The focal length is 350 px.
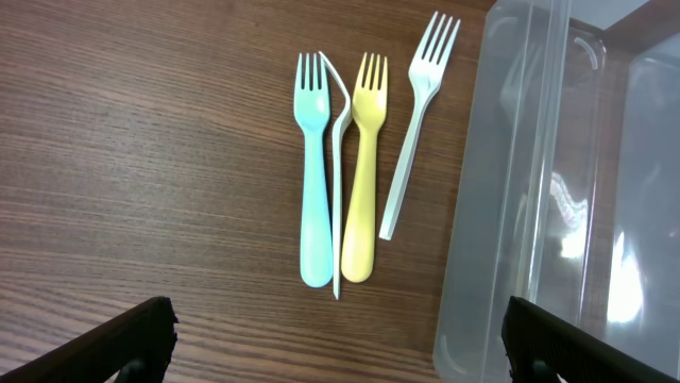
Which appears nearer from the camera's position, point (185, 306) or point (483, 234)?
point (185, 306)

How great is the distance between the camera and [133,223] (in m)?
0.22

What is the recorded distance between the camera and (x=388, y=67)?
0.26m

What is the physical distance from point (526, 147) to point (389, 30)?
0.14 metres

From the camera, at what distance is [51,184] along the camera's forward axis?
0.702 feet

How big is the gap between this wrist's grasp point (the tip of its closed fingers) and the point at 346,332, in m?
0.15

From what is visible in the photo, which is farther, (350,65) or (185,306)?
(350,65)

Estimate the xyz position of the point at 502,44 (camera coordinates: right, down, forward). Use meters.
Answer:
(0.131, -0.121, 0.278)

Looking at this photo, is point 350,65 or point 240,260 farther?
point 350,65

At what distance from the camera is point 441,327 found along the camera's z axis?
24.3 centimetres

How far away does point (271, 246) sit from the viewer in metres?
0.23

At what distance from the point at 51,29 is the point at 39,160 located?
0.288 feet

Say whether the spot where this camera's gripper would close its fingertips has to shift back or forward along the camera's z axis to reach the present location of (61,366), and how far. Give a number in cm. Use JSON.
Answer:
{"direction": "back", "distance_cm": 3.6}

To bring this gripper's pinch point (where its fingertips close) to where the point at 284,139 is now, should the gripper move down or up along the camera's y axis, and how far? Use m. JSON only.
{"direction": "up", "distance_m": 0.070}

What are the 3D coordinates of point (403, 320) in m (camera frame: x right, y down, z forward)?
(0.044, 0.089, 0.239)

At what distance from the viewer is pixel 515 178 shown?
0.27 meters

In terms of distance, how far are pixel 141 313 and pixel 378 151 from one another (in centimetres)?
19.4

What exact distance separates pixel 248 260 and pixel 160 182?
7.6cm

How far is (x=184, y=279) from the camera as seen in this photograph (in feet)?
0.72

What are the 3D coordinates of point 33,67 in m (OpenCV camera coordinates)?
(-0.198, -0.081, 0.220)

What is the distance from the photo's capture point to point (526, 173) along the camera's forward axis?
0.879ft

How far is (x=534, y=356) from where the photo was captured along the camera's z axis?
0.265 ft

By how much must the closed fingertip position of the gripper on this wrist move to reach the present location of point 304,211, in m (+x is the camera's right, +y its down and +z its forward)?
(-0.023, -0.021, 0.137)

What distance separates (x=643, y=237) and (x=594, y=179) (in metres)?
0.06

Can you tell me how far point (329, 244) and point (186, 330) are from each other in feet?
0.35
